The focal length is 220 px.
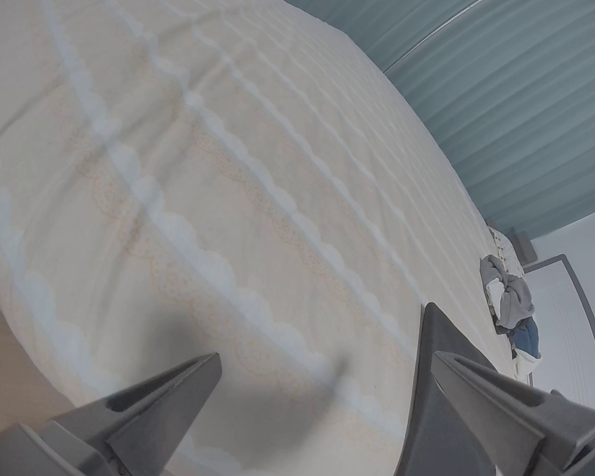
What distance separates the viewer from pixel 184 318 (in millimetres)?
97

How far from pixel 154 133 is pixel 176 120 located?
21 mm

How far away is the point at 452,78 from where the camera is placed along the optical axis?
3.213ft

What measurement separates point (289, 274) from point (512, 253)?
1470 millimetres

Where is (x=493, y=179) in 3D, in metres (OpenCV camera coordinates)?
(1.350, -0.439, 1.169)

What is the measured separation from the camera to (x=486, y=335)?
0.359m

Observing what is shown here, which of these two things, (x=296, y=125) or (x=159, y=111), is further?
(x=296, y=125)

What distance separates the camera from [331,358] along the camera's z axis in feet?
0.427

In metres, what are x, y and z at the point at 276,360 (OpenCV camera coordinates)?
(-0.013, 0.067, 0.112)

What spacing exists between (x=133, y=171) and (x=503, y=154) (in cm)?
180.1

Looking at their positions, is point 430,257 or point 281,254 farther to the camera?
point 430,257

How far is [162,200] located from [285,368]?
0.379ft

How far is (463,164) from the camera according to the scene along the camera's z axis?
1.235m

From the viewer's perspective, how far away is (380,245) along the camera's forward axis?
218 mm

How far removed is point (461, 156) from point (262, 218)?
164.0 centimetres

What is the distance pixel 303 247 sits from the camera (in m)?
0.158

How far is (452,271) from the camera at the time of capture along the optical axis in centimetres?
33.5

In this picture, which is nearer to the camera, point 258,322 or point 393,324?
point 258,322

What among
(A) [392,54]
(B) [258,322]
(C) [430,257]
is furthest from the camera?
(A) [392,54]

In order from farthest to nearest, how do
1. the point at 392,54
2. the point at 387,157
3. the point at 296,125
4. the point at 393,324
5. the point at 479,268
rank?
the point at 392,54 > the point at 479,268 > the point at 387,157 > the point at 296,125 > the point at 393,324

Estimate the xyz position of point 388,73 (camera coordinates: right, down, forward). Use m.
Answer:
(0.543, -1.057, 1.150)

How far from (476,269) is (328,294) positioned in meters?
0.555

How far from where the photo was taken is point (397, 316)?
0.188 meters
